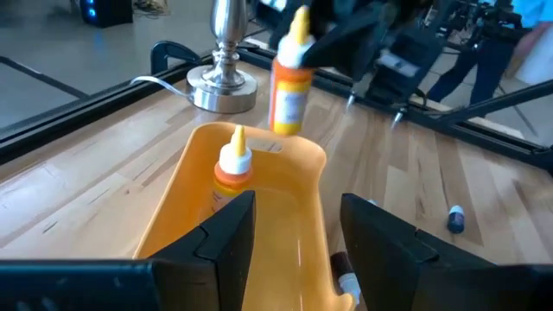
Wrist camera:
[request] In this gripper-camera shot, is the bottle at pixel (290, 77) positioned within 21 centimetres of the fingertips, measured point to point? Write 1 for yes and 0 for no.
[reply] 1
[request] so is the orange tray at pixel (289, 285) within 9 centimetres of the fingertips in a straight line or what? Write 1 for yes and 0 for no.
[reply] 0
